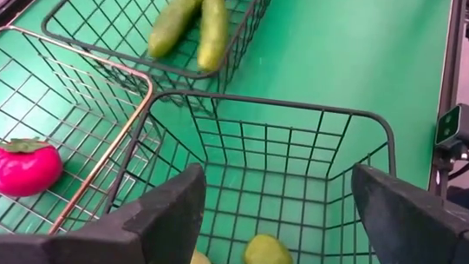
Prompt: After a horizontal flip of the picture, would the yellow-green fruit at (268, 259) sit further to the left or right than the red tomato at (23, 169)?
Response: left

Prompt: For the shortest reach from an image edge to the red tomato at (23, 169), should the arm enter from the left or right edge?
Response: left

